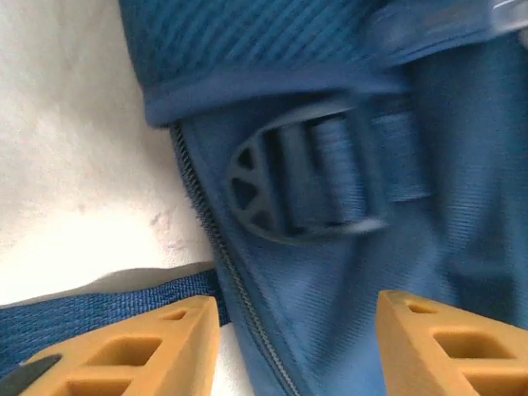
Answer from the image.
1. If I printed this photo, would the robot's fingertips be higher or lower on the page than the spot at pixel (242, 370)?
higher
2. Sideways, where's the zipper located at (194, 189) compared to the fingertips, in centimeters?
left by 3.0cm
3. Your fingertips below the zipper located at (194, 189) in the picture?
yes
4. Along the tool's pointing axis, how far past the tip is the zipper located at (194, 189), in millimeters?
28mm
